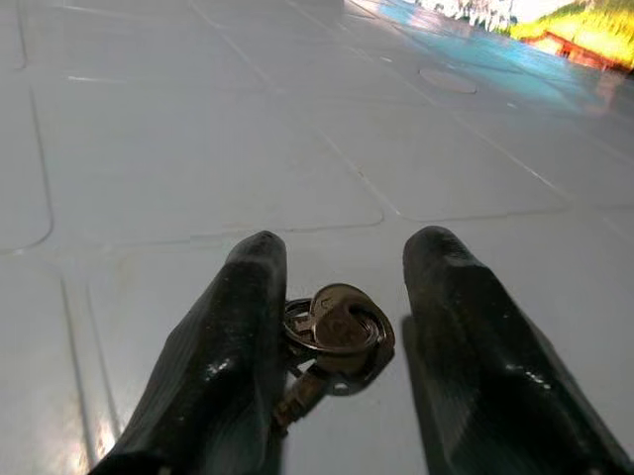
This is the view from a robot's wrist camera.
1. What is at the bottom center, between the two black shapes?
It is a small bunch of metal keys on a ring.
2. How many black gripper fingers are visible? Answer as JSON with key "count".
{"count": 2}
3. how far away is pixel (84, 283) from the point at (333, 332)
6 cm.
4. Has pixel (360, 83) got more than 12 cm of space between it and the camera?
Yes.
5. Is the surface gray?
Yes, it's gray.
